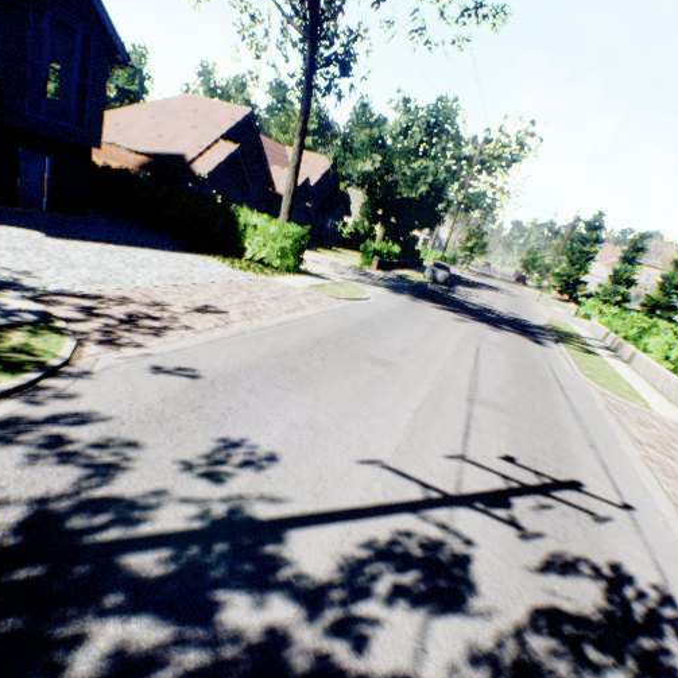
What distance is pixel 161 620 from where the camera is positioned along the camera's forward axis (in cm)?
318

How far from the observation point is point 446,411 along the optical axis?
9035 mm

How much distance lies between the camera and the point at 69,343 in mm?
6989

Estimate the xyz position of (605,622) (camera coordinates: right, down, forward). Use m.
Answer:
(2.81, 2.99, 4.49)

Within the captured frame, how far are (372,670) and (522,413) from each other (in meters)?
8.19

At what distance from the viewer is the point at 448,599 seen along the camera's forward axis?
4.18m

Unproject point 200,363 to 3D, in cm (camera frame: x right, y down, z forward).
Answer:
(-257, 46, 787)

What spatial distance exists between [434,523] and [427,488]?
29.5 inches

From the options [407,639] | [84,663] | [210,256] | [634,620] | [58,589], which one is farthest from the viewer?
[210,256]

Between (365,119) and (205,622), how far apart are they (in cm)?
3968

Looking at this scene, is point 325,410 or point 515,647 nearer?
point 515,647

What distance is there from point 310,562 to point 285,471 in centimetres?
146

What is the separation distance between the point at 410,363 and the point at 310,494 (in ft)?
23.2

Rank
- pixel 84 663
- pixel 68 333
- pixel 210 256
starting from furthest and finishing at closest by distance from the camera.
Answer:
pixel 210 256
pixel 68 333
pixel 84 663

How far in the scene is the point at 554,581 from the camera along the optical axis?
488 centimetres

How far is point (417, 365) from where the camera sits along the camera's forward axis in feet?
38.3

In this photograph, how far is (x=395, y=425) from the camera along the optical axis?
7.70 m

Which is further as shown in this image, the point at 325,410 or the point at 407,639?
the point at 325,410

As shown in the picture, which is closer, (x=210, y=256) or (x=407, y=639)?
(x=407, y=639)

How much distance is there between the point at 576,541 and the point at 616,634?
58.5 inches

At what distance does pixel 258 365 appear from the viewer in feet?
28.0

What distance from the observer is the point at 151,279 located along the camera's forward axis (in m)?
12.6

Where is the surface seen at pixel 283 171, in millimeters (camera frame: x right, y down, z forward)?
(-4574, -13639, 35904)
